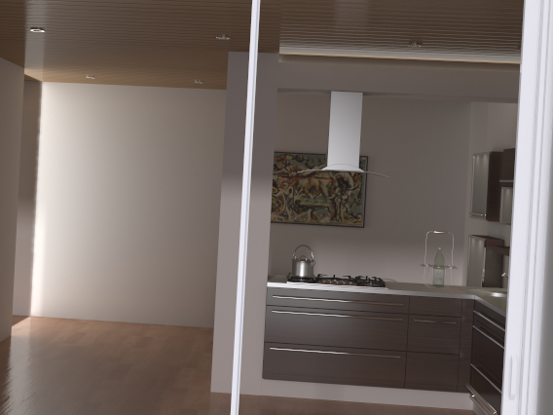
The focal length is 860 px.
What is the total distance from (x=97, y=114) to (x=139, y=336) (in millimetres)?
2595

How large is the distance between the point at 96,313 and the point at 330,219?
287 cm

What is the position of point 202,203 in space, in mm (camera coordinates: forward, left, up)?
(9761, 835, 50)

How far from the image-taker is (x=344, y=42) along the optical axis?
6142mm

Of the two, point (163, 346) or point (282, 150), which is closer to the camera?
point (163, 346)

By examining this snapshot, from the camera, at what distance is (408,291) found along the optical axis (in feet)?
22.2

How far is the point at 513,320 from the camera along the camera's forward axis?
11.3 ft

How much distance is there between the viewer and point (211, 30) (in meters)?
5.87

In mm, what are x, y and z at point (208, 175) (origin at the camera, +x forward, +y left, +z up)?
(9752, 768, 359)

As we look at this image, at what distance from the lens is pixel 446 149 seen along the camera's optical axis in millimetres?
9753

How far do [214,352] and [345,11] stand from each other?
120 inches

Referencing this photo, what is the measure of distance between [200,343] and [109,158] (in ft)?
7.95

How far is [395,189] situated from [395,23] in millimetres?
4531

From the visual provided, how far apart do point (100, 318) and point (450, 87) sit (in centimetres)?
500

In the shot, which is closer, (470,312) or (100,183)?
(470,312)

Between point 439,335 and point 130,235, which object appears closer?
point 439,335

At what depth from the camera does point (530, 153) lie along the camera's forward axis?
343 cm

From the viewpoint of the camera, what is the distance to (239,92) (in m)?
6.80

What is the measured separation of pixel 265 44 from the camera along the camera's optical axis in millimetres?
6366

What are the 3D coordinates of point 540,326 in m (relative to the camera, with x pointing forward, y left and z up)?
(3.39, -1.00, -0.45)

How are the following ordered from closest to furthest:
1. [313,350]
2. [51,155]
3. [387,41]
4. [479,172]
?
[387,41]
[313,350]
[479,172]
[51,155]

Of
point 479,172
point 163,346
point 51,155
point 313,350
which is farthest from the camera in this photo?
point 51,155

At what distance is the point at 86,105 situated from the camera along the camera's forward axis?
972 centimetres
